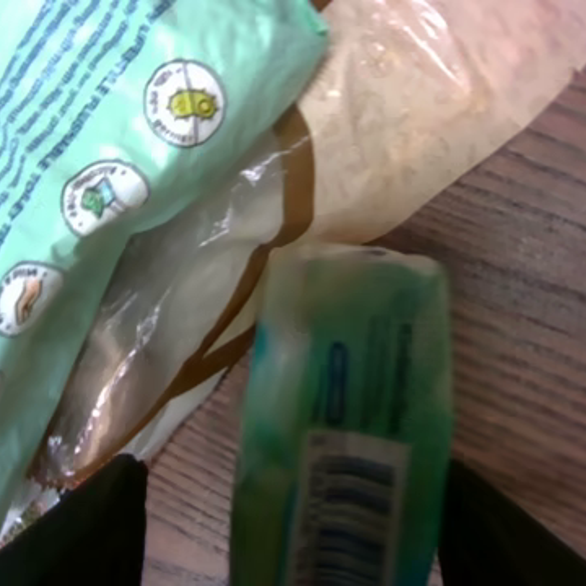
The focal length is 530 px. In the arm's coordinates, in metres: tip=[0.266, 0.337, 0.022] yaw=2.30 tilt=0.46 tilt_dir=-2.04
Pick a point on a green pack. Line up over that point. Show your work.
Green pack: pixel (347, 414)
Spot straight below the gripper: (301, 484)
Gap right in the image ≈ 0.009 m
Gap up in the image ≈ 0.016 m
Image right, in the arm's axes = (cos(yaw), sin(yaw)) = (cos(2.30), sin(2.30)) = (-0.666, 0.746)
Image up, in the arm's axes = (-sin(yaw), cos(yaw)) = (-0.746, -0.666)
Move = gap right × image right + gap up × image up = 0.009 × (-0.666, 0.746) + 0.016 × (-0.746, -0.666) = (-0.018, -0.004) m
New position = tip + move = (0.266, 0.337) + (-0.018, -0.004) = (0.248, 0.333) m
Distance to move = √((-0.018)² + (-0.004)²) = 0.018 m
Lined up before the move (within 0.02 m)? 0.018 < 0.02, so yes
